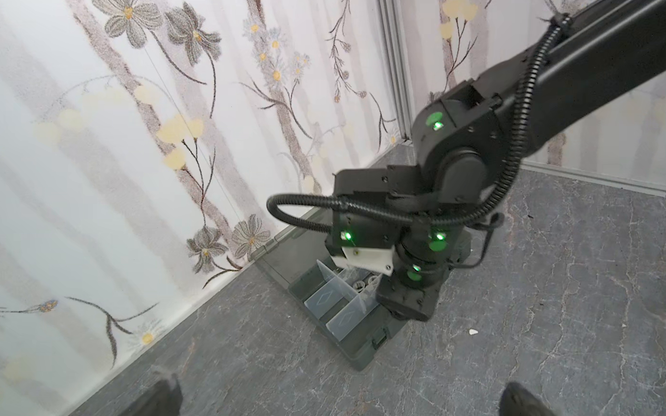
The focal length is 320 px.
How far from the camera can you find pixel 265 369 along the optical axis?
0.539 meters

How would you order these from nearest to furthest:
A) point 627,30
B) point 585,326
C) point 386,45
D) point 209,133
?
point 627,30, point 585,326, point 209,133, point 386,45

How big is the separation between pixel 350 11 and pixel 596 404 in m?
0.879

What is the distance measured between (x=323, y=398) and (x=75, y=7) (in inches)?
26.57

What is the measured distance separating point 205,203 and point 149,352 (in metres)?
0.299

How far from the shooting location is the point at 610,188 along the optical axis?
623 millimetres

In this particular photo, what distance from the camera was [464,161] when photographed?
0.221 m

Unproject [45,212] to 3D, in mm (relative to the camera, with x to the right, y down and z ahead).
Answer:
(-472, 7, 533)

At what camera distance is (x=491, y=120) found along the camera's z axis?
0.214 meters

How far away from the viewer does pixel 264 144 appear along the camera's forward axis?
2.525 feet

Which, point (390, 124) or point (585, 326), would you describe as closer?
point (585, 326)

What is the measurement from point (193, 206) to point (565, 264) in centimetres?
71.3

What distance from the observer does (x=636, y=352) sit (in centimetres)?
40.4

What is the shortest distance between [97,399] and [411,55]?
1.043m

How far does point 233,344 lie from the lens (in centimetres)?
59.9

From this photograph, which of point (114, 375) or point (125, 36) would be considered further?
point (114, 375)

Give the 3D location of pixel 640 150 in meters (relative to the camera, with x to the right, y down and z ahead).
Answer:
(0.637, -0.111, 0.649)

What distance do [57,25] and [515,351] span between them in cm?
81.2

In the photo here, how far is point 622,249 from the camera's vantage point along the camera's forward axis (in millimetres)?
518

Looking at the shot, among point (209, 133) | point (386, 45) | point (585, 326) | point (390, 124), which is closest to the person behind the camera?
point (585, 326)

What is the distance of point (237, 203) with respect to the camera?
75.5 centimetres

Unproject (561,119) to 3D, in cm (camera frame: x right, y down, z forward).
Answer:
(15.1, -5.5, 20.9)

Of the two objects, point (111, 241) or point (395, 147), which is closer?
point (111, 241)
